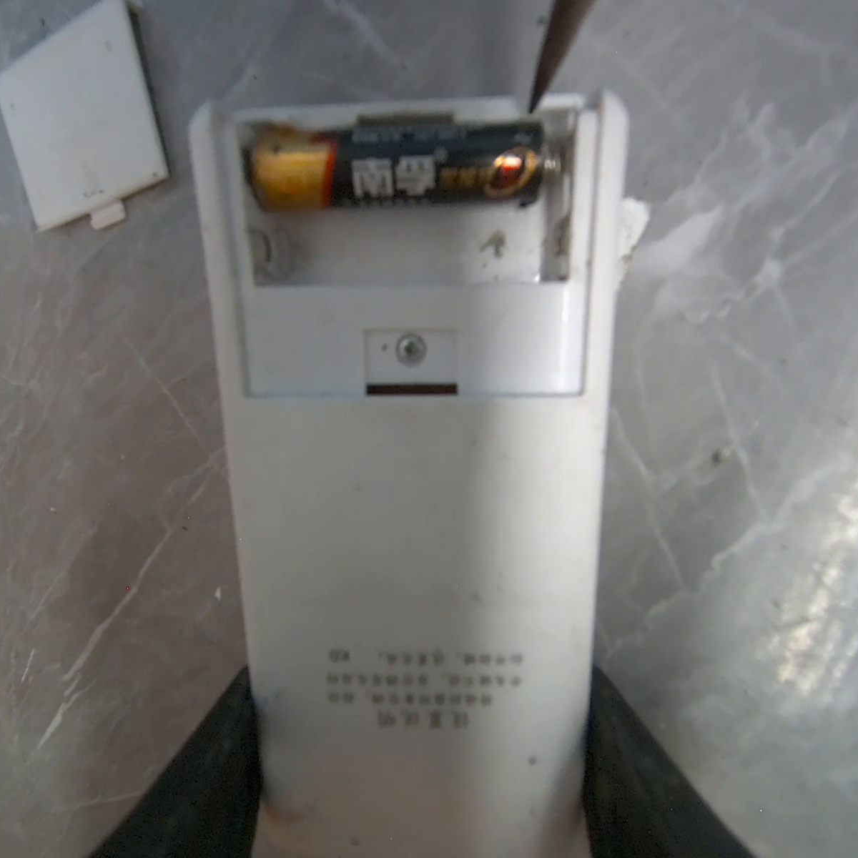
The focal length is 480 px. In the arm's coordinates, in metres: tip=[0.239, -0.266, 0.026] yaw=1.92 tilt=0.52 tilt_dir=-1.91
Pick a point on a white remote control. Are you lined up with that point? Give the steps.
White remote control: at (422, 520)
Where the gripper would land: (418, 698)
Error right in the image: about 0.005 m
Error up in the image: about 0.038 m
Image right, in the arm's axes = (cos(yaw), sin(yaw)) = (cos(1.92), sin(1.92)) = (-0.342, 0.940)
Image up, in the arm's axes = (-sin(yaw), cos(yaw)) = (-0.940, -0.342)
Move = error right * image right + error up * image up = 0.005 * (-0.342, 0.940) + 0.038 * (-0.940, -0.342) = (-0.037, -0.008) m
New position = tip + move = (0.239, -0.266) + (-0.037, -0.008) = (0.202, -0.274) m
Length of the move = sqrt((-0.037)^2 + (-0.008)^2) = 0.038 m
Lined up (within 0.02 m)? 0.038 >= 0.02, so no
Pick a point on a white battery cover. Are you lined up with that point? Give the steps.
White battery cover: at (81, 119)
Where the gripper would land: (418, 698)
Error right in the image: about -0.094 m
Error up in the image: about 0.116 m
Image right, in the arm's axes = (cos(yaw), sin(yaw)) = (cos(1.92), sin(1.92)) = (-0.342, 0.940)
Image up, in the arm's axes = (-sin(yaw), cos(yaw)) = (-0.940, -0.342)
Move = error right * image right + error up * image up = -0.094 * (-0.342, 0.940) + 0.116 * (-0.940, -0.342) = (-0.077, -0.128) m
New position = tip + move = (0.239, -0.266) + (-0.077, -0.128) = (0.162, -0.394) m
Length of the move = sqrt((-0.077)^2 + (-0.128)^2) = 0.149 m
Lined up (within 0.02 m)? 0.149 >= 0.02, so no
